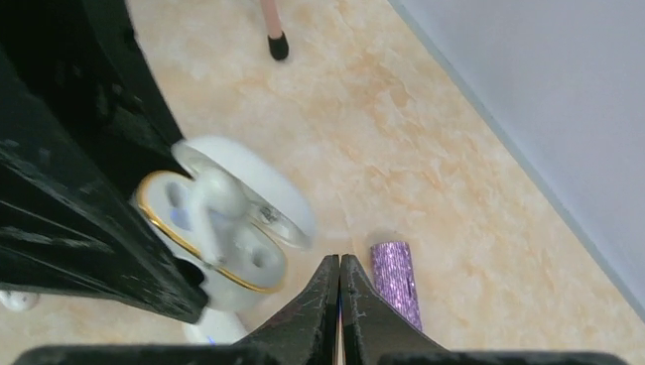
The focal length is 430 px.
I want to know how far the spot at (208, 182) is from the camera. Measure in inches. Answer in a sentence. The z-distance from the camera to the spot at (208, 182) is 5.1 in.
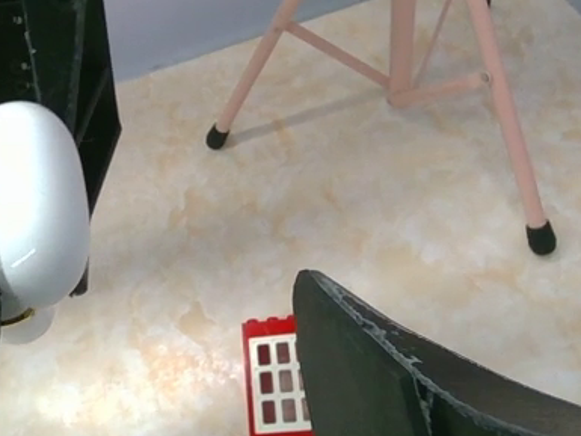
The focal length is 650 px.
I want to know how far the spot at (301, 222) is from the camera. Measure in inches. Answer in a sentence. The z-distance from the camera to the spot at (301, 222) is 23.8 in.
